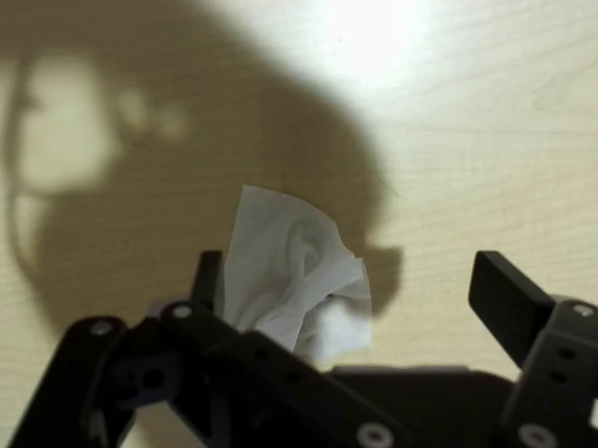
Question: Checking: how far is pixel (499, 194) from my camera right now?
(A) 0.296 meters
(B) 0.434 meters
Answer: A

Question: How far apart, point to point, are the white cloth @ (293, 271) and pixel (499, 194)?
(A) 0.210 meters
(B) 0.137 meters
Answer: B

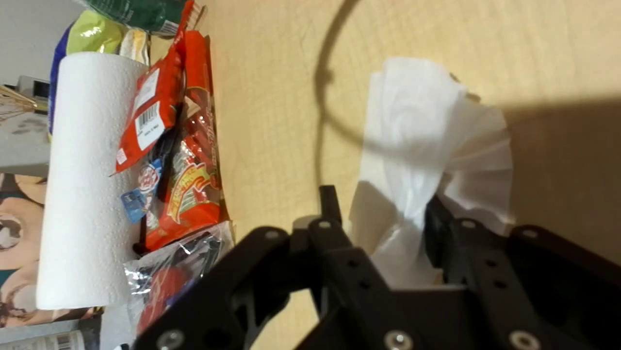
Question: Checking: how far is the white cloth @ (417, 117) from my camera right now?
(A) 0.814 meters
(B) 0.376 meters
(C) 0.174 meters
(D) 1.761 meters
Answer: C

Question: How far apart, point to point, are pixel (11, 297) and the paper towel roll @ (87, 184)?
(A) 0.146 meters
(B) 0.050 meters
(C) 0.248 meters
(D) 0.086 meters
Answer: C

